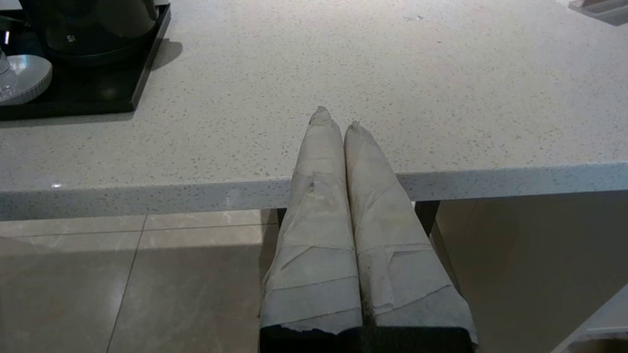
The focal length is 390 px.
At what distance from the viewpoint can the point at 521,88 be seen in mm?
416

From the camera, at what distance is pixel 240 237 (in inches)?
49.69

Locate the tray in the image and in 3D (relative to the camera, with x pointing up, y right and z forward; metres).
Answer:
[102, 97], at (0.082, -0.222, 0.396)

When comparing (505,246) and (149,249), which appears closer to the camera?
(505,246)

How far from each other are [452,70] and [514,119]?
0.094 meters

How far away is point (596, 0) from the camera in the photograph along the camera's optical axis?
54.9cm

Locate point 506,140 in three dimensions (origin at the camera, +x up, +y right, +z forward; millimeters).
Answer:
(34, 180, 362)

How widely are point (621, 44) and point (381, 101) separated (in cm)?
34.1

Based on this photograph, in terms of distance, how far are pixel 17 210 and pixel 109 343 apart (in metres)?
0.884

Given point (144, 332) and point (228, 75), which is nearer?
point (228, 75)

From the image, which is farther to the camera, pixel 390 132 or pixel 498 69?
pixel 498 69

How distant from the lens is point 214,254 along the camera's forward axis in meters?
1.222

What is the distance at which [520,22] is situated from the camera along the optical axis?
51.4cm

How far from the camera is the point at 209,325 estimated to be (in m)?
1.078

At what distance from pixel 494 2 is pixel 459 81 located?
225 millimetres

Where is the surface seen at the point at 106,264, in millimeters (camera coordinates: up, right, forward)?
(-274, -643, 1193)

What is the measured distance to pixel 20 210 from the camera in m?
0.329

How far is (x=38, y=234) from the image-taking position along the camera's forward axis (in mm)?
1258
